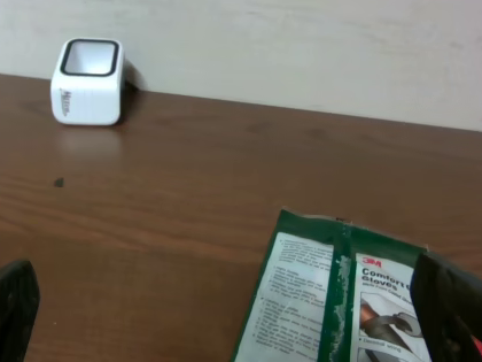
[request] hey which is further back, the white scanner seen at (91, 82) or the wooden table seen at (141, 201)
[reply] The white scanner.
[request] Say the depth of the green packet seen at (336, 292).
[reply] 0.282 m.
[request] the white scanner seen at (91, 82) how wide
[reply] 0.087 m.
